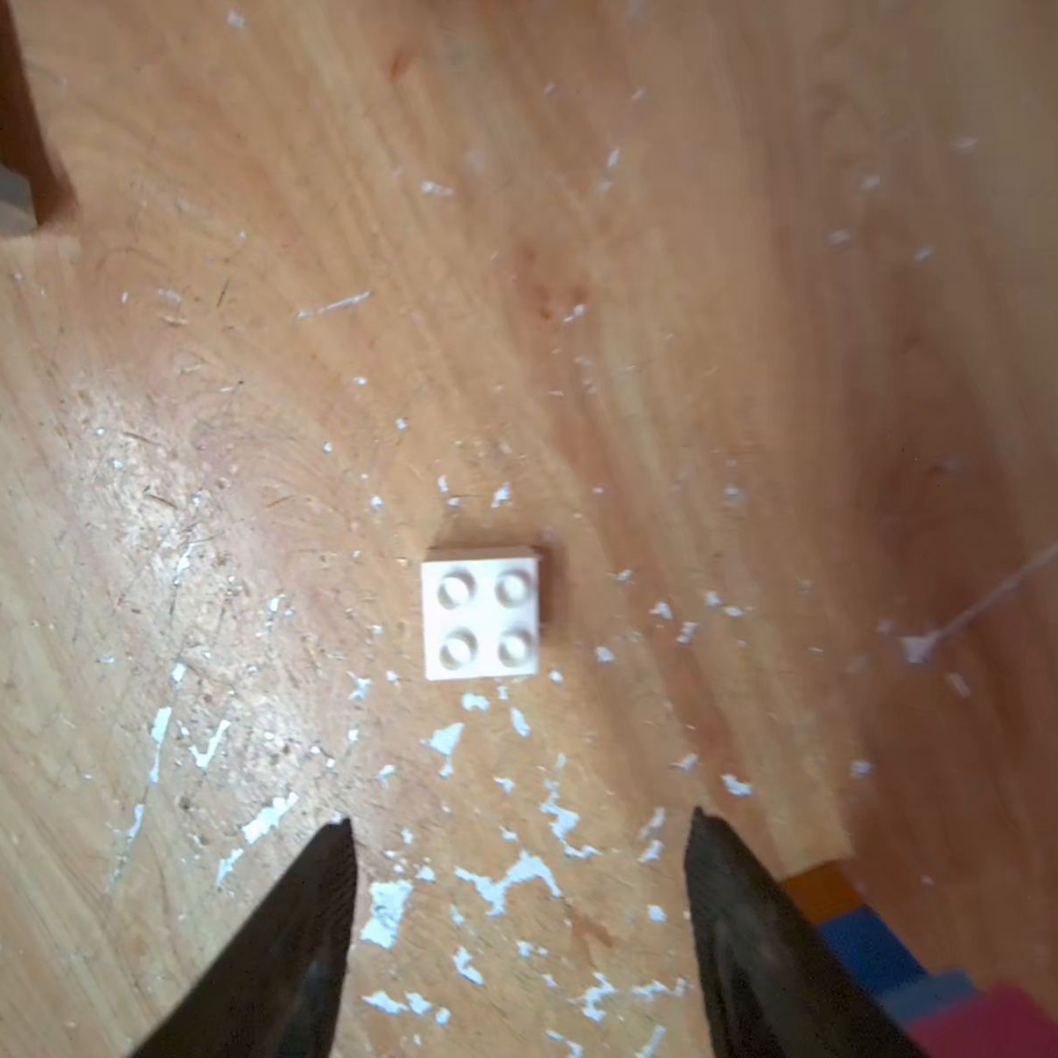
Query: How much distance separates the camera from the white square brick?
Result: 164 millimetres from the camera.
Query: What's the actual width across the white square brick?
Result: About 32 millimetres, judging by the image.
